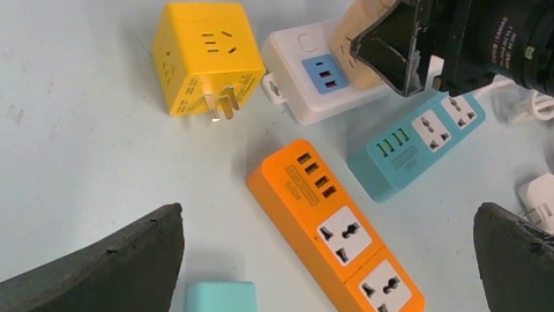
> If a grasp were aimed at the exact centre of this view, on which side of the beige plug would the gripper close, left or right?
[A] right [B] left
B
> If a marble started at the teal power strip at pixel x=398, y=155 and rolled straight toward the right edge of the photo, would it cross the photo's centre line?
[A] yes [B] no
B
